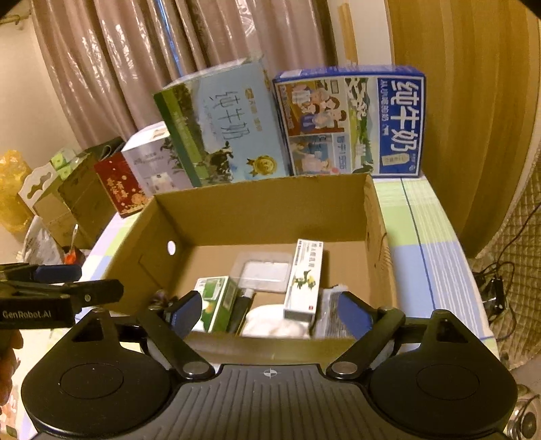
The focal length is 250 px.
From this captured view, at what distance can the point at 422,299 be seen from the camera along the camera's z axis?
0.955 ft

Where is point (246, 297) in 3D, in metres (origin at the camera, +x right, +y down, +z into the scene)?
(-0.033, 0.090, 0.354)

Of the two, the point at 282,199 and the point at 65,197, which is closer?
the point at 282,199

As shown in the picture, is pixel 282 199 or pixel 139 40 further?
pixel 139 40

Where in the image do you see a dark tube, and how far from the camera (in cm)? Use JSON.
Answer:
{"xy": [240, 312], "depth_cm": 33.6}

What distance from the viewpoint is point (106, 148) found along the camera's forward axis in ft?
3.96

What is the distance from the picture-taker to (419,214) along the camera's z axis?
39.3 cm

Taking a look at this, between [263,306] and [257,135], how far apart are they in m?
0.29

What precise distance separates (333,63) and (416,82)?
0.95 meters

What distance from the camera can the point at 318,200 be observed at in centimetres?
33.6

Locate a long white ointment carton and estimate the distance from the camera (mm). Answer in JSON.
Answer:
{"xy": [304, 281], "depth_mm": 313}

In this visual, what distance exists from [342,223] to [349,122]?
0.653 ft

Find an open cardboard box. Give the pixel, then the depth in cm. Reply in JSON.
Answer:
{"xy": [260, 210], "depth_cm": 36.6}

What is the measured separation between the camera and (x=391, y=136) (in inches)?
16.25

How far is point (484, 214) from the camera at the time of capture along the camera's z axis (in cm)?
61.5

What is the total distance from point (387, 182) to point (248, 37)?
1027 mm

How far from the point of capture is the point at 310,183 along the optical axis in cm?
31.9

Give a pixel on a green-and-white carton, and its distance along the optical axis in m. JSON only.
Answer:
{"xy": [218, 299], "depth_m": 0.323}

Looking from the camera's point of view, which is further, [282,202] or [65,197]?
[65,197]

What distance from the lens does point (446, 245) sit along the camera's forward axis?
33.4 centimetres

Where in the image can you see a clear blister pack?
(265, 270)

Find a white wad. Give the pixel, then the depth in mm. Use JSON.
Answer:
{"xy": [277, 321], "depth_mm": 299}

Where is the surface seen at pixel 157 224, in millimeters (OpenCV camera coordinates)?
(-180, -15, 377)
